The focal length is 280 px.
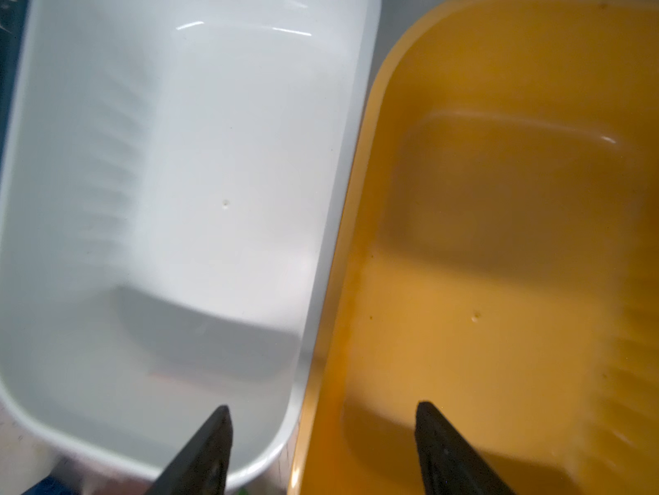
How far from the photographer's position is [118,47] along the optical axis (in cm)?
16.5

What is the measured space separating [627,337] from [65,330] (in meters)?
0.314

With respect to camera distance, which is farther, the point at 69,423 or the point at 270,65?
the point at 270,65

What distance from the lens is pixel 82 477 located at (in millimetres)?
195

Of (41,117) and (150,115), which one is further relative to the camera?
(150,115)

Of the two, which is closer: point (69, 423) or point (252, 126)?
point (69, 423)

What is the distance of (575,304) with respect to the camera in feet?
0.526

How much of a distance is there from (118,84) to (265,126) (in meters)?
0.091

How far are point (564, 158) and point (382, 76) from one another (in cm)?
12.2

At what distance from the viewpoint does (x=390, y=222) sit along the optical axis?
17.1 centimetres

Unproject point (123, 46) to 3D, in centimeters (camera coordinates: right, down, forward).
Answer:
(-12.4, -11.2, 16.8)

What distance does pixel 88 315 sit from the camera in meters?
0.172

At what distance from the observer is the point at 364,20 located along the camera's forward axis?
115 millimetres

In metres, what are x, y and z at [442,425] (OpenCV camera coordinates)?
(0.033, 0.049, 0.081)

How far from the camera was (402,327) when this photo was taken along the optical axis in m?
0.170

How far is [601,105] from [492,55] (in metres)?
0.064

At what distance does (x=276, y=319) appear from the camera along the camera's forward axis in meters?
0.179
